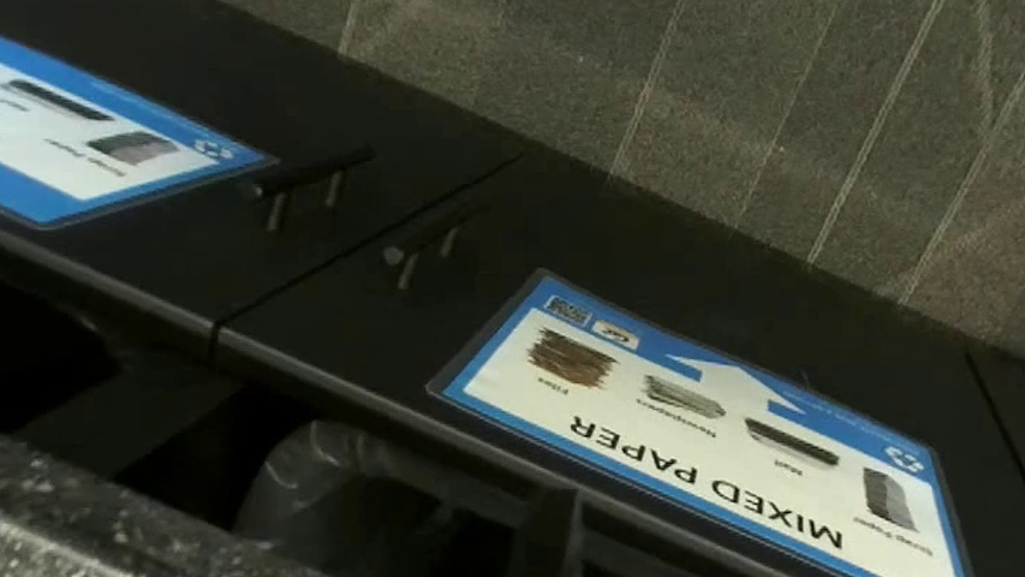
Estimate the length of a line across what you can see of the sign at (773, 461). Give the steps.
Physical size: about 28.2 cm
Endpoints: (488, 334), (960, 544)
Apparent size = sqrt((960 - 488)^2 + (544 - 334)^2) = 517 px
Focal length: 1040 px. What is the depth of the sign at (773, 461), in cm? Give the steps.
Depth = focal length * physical size / apparent size = 1040 * 28.2 / 517 = 56.7 cm
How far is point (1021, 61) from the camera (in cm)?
100.9
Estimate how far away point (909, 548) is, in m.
0.534
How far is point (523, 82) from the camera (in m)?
1.071
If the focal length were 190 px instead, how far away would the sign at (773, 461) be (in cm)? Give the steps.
Depth = focal length * physical size / apparent size = 190 * 28.2 / 517 = 10.4 cm
